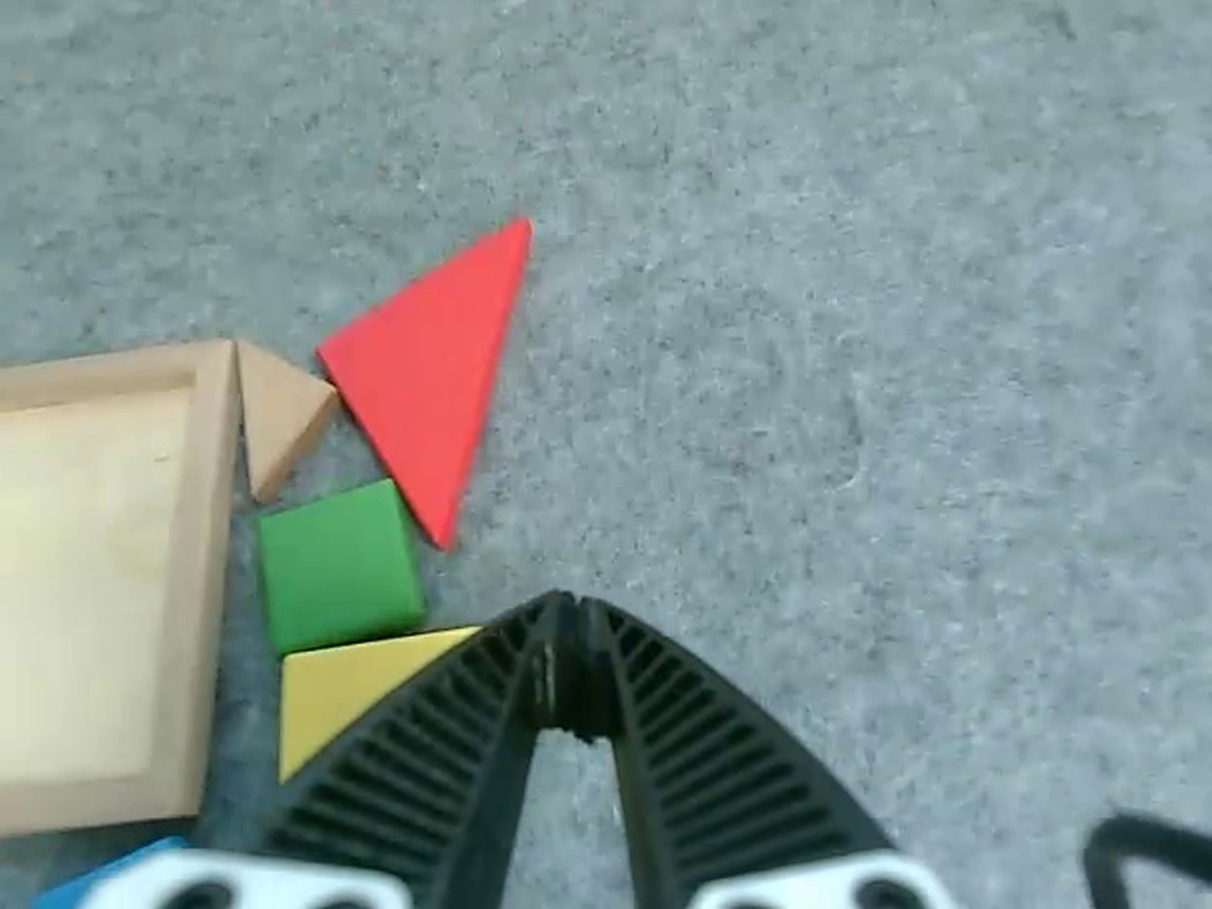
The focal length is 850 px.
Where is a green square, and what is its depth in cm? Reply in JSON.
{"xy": [338, 567], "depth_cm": 20.3}
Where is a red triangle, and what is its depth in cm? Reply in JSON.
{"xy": [409, 368], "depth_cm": 22.2}
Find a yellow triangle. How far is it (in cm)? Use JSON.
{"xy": [288, 402], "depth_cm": 22.3}
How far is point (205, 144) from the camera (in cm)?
27.1
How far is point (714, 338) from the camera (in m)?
0.226
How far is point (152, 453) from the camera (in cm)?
22.7
